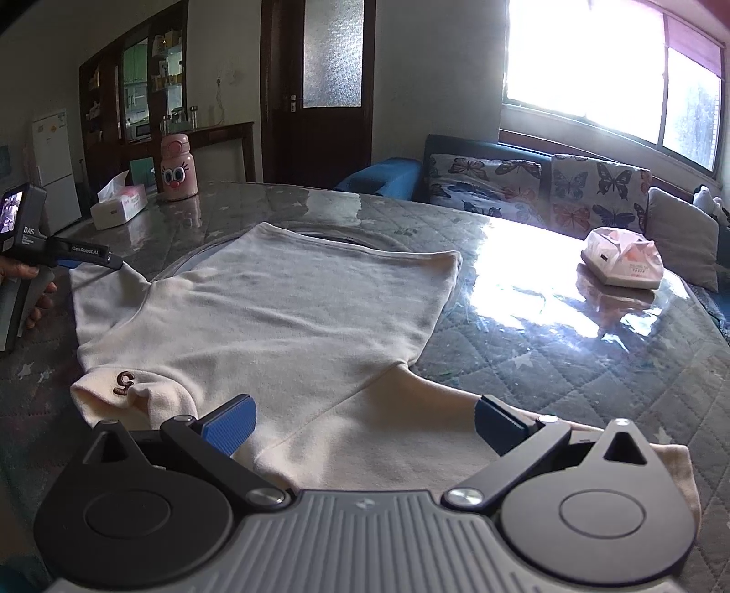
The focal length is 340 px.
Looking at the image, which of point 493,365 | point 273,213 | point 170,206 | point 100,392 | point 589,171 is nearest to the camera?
point 100,392

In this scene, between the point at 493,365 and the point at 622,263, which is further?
the point at 622,263

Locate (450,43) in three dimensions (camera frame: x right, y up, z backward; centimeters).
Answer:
(49.2, 157.3, -143.1)

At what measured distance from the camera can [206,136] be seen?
1790 millimetres

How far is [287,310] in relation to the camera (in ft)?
0.992

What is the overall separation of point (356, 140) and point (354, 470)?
230.1 centimetres

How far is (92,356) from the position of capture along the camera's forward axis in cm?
21.8

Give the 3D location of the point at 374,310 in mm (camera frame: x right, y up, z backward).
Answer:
(8, 5, -304)

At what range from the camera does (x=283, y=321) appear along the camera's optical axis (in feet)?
0.941

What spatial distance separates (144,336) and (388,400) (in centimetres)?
21.3

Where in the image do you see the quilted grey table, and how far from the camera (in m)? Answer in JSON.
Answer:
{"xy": [570, 365], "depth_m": 0.245}

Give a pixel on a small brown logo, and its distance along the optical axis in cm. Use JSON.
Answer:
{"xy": [124, 382], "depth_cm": 19.5}

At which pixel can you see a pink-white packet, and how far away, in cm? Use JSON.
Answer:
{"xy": [623, 265], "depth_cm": 35.3}

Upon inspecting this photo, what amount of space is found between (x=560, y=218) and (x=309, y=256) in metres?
1.567

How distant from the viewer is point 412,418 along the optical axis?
0.202 meters

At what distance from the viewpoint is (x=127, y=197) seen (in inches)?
20.75

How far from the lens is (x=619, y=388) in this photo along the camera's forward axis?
0.219m

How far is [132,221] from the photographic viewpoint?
0.547 m

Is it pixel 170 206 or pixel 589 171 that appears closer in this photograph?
pixel 170 206

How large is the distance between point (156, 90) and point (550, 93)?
3.396m

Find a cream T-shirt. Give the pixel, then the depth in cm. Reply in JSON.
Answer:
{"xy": [292, 319], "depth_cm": 28.9}
